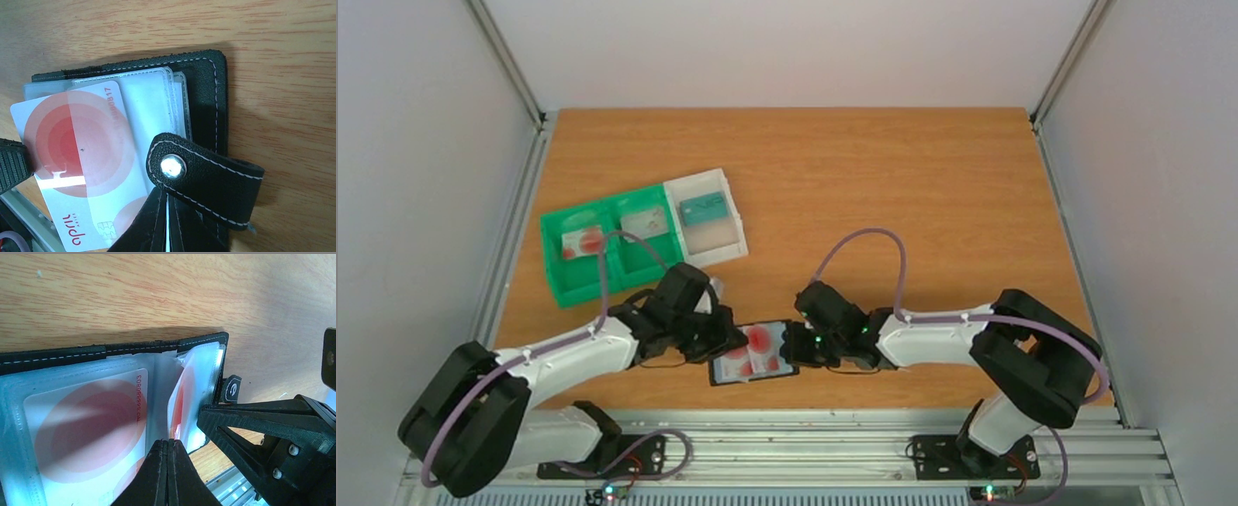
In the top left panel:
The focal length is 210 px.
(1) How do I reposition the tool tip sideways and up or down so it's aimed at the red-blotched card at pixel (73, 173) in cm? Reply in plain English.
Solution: Shift it 4.7 cm left and 0.5 cm up.
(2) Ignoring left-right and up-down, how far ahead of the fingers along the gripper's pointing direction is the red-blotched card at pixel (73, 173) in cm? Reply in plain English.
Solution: Looks like 1.0 cm.
